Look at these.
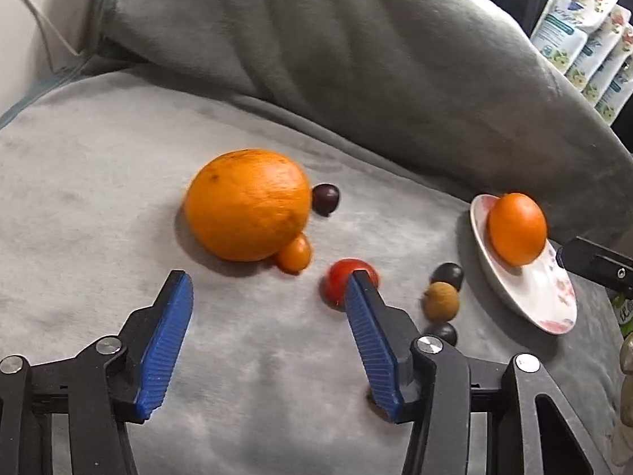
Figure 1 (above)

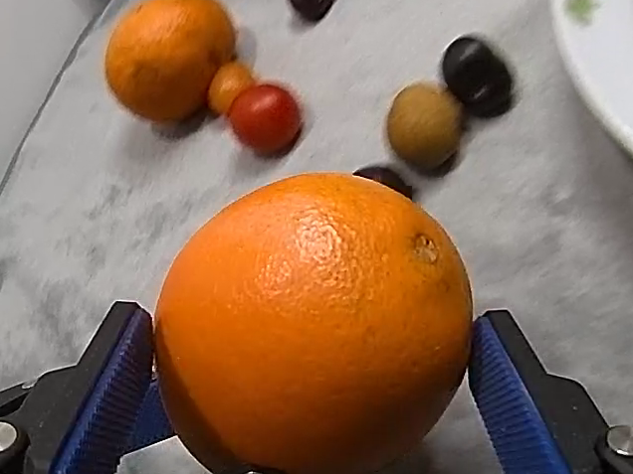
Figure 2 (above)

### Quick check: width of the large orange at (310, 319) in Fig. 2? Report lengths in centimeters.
5.9 cm.

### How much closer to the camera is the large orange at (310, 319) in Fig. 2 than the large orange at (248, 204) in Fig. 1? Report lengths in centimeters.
7.3 cm.

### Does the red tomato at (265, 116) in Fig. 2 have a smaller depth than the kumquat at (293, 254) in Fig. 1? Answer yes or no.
No.

